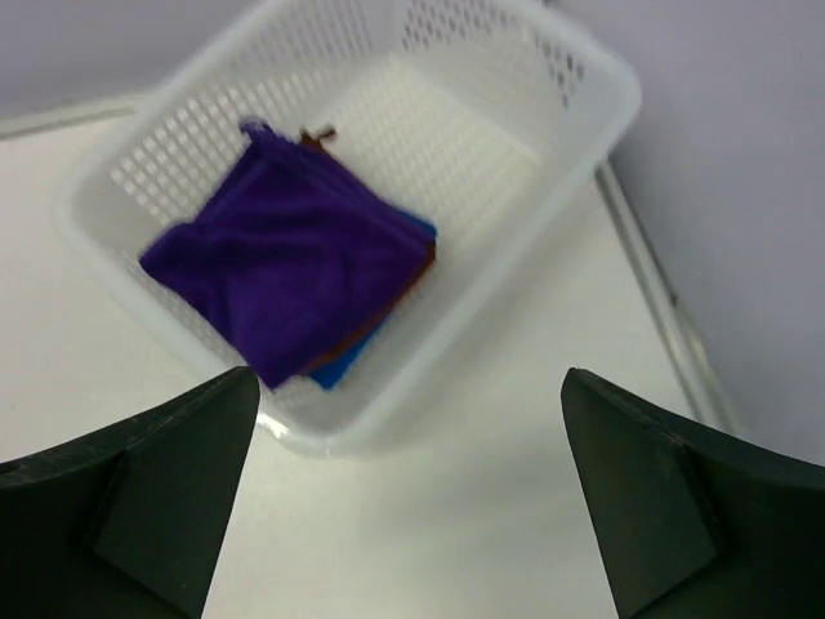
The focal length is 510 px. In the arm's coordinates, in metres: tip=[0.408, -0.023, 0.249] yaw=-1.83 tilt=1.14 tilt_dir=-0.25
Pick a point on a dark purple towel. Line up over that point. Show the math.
Dark purple towel: at (289, 276)
Where the gripper would land: (409, 421)
Error right in the picture ≈ -0.080 m
Error up in the picture ≈ 0.092 m
Picture right, in the arm's axes = (cos(yaw), sin(yaw)) = (cos(-1.83), sin(-1.83)) = (-0.256, -0.967)
Picture up, in the arm's axes = (-sin(yaw), cos(yaw)) = (0.967, -0.256)
Move = error right × picture right + error up × picture up = -0.080 × (-0.256, -0.967) + 0.092 × (0.967, -0.256) = (0.109, 0.054) m
Target = tip + move = (0.408, -0.023) + (0.109, 0.054) = (0.517, 0.031) m
Distance to move = √(0.109² + 0.054²) = 0.122 m
Lined up already (within 0.02 m)? 0.122 ≥ 0.02, so no
